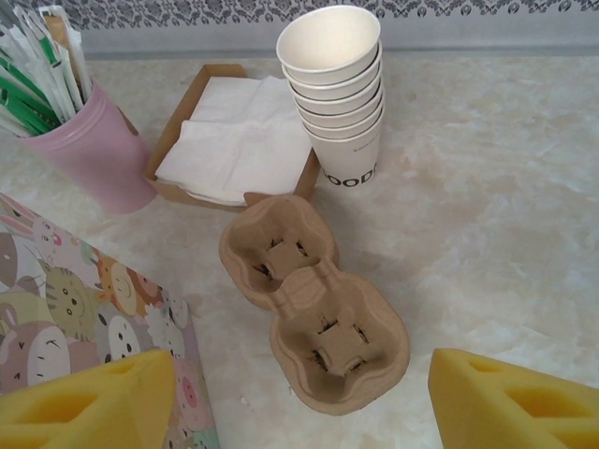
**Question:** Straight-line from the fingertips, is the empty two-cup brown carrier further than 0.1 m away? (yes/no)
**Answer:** Yes

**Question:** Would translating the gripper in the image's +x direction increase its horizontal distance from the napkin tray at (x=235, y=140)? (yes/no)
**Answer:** Yes

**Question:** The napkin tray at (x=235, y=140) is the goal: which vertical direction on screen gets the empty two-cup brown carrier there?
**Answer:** Up

